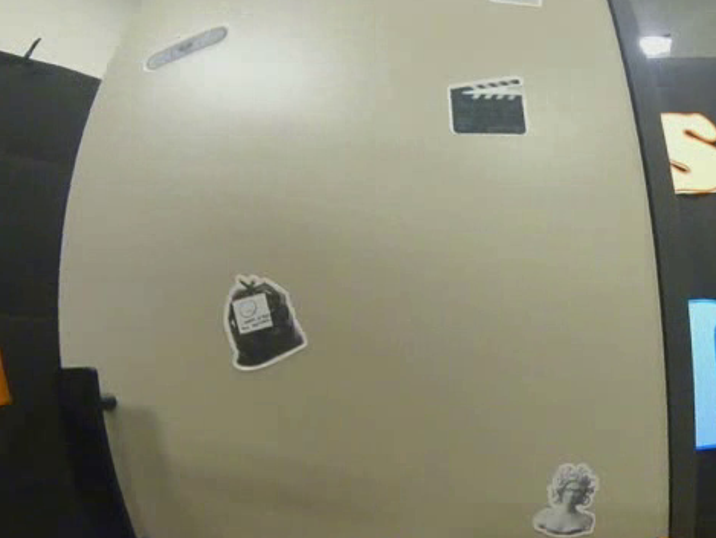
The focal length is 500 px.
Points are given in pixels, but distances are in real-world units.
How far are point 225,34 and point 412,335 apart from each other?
0.808ft

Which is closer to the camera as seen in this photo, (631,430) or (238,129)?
(631,430)

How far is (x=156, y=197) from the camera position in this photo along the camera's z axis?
256 millimetres

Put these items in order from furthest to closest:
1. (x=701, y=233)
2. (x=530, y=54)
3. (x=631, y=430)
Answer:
1. (x=701, y=233)
2. (x=530, y=54)
3. (x=631, y=430)

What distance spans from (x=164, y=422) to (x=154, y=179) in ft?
0.473

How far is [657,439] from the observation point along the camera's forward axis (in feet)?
0.664

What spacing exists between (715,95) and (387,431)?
106.9cm

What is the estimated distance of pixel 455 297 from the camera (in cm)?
23.0

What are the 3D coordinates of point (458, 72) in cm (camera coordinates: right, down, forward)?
(4.8, -12.7, 25.5)

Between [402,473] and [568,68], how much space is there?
0.884ft

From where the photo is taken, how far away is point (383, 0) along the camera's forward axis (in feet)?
0.895

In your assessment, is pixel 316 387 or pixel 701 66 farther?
pixel 701 66

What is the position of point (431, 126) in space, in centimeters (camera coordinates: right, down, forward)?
(3.4, -8.6, 24.9)

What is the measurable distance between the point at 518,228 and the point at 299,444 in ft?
0.529

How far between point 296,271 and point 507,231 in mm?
106

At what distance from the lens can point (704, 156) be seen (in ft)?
2.496

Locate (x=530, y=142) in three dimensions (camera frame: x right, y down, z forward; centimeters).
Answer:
(8.6, -7.8, 24.1)

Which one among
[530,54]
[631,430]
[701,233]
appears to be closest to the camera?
[631,430]

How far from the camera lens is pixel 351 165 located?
24.8cm

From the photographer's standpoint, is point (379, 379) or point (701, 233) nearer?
point (379, 379)

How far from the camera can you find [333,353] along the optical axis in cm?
23.1

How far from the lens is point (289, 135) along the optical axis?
0.256 m

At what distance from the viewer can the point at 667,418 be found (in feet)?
0.668
